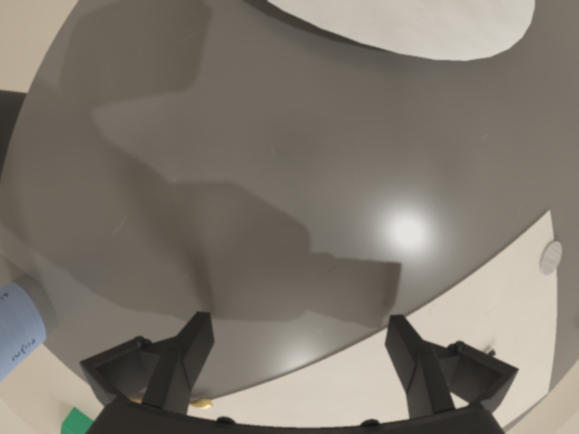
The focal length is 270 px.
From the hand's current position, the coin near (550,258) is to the right.
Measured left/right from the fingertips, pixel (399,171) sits 4.3 centimetres right.
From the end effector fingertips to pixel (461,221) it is 9.5 centimetres.
